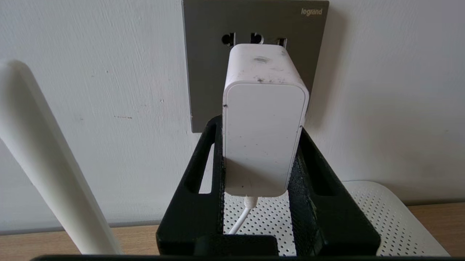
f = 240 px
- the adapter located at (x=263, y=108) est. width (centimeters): 3
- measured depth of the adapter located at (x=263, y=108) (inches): 3
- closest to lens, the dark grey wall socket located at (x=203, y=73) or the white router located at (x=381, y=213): dark grey wall socket
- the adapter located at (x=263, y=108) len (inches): 3
